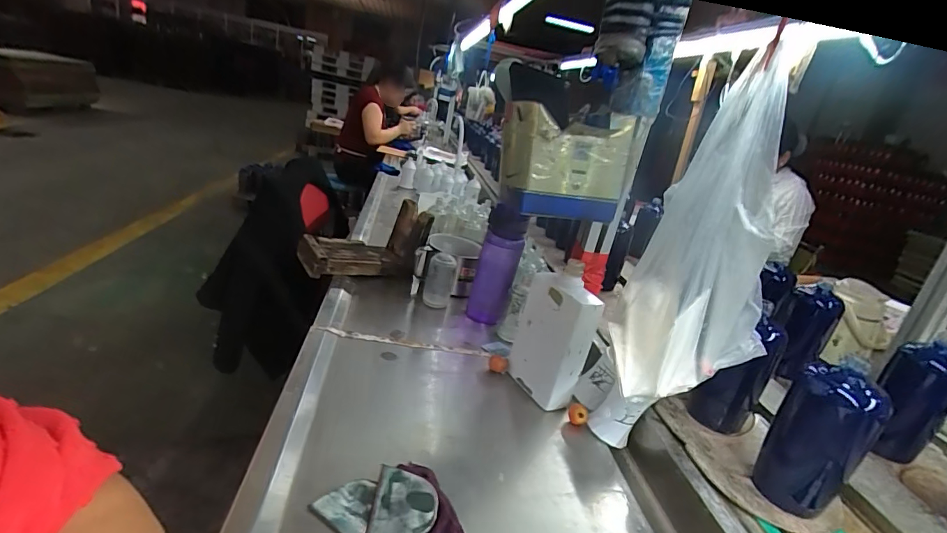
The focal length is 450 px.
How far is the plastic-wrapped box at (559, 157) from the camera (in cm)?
60.4
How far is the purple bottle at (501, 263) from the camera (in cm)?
81.6
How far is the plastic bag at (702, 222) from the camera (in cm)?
43.8
